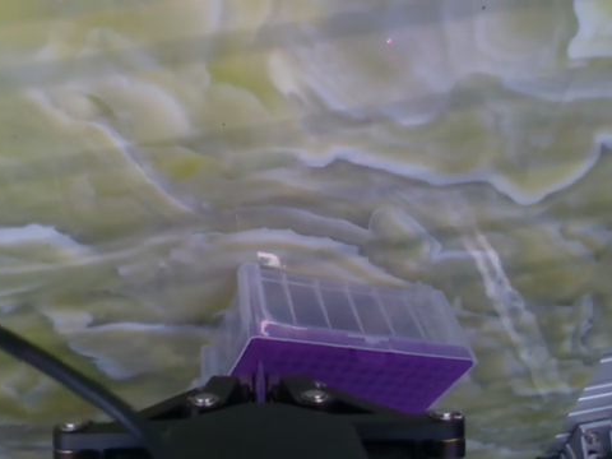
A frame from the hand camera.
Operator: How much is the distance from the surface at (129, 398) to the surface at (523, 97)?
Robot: Around 273 millimeters.
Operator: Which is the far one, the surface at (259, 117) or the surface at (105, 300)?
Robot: Farther: the surface at (105, 300)
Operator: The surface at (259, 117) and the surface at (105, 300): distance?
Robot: I get 127 millimeters.
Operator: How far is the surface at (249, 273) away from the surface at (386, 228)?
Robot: Around 70 millimeters, point to point.
